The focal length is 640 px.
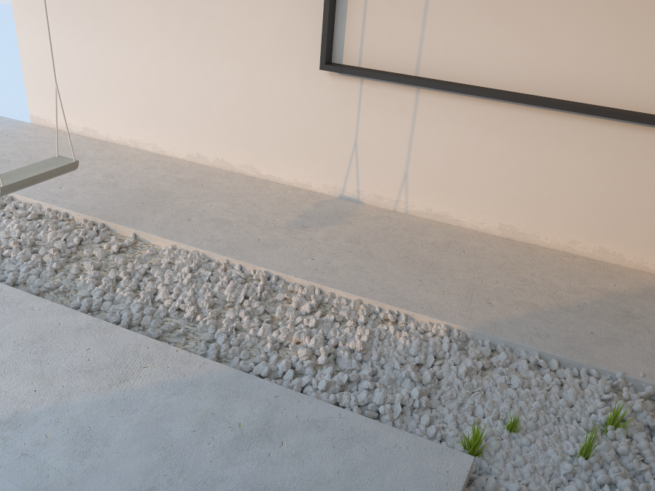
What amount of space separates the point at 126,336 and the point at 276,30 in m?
2.18

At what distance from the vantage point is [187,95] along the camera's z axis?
4255 mm

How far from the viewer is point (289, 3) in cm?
373

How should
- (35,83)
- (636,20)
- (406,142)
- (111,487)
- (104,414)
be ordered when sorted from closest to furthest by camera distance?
(111,487)
(104,414)
(636,20)
(406,142)
(35,83)

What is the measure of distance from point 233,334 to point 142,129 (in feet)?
7.83

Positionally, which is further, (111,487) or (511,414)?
(511,414)

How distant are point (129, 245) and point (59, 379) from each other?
4.18 feet

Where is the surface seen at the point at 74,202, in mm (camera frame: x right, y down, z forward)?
(-1437, -243, 3658)

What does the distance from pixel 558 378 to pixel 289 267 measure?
4.36ft

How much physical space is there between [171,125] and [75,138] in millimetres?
831

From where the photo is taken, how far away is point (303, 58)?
381cm

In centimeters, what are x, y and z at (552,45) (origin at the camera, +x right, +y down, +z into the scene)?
(108, -96, 321)

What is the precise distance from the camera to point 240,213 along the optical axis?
3.70m

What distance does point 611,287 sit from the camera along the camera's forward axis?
10.5ft

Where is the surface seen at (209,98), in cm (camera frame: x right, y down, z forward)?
(-75, -93, 419)

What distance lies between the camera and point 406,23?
3.48 m

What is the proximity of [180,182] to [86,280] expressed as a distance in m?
1.27

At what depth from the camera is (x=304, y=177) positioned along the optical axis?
4.09 meters

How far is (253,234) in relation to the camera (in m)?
3.45

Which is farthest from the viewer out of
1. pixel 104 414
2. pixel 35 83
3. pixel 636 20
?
pixel 35 83

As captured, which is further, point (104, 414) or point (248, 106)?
point (248, 106)

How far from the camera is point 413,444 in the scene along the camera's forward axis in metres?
1.98

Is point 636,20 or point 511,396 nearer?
point 511,396
